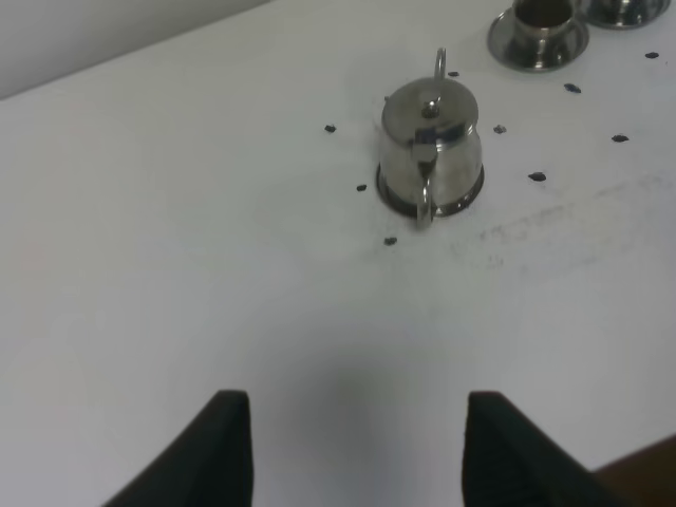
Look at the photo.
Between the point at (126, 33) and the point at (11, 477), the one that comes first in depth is the point at (11, 477).
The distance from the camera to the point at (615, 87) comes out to 59 cm.
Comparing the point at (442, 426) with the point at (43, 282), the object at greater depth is the point at (43, 282).
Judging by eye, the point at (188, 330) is 53 cm from the camera.
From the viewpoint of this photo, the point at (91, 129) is 66 cm away.
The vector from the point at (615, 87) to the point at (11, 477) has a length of 60 cm.
